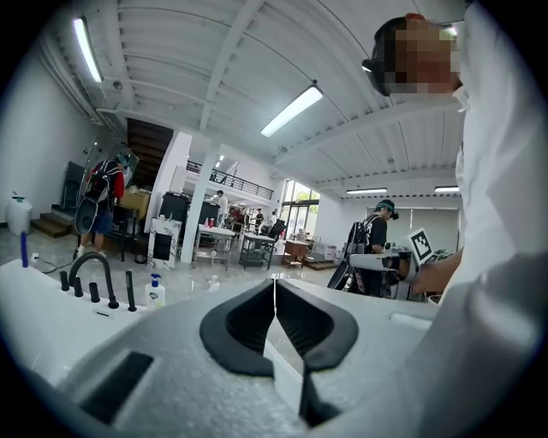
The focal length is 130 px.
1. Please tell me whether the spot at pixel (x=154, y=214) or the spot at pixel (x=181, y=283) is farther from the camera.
the spot at pixel (x=154, y=214)
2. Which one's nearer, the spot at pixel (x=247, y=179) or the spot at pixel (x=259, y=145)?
the spot at pixel (x=259, y=145)
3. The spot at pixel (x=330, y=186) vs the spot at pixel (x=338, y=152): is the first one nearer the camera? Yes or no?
no
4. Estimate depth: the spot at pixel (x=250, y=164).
~5.08 meters
